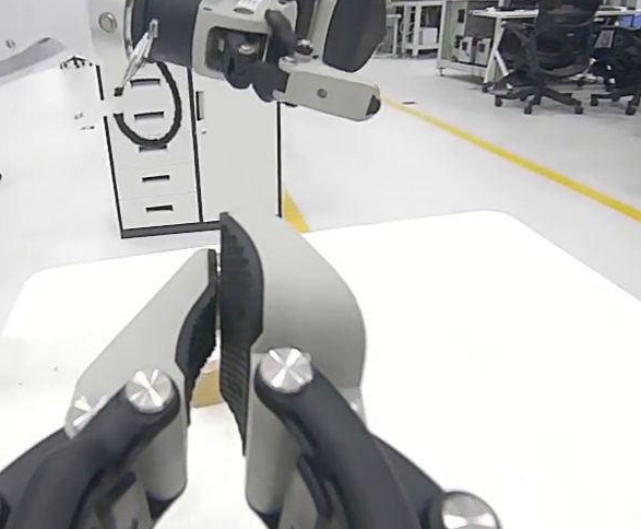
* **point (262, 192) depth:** 2199 mm
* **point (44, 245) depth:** 2146 mm
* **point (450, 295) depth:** 538 mm
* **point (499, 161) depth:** 3322 mm
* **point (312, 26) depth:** 345 mm
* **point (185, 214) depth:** 2167 mm
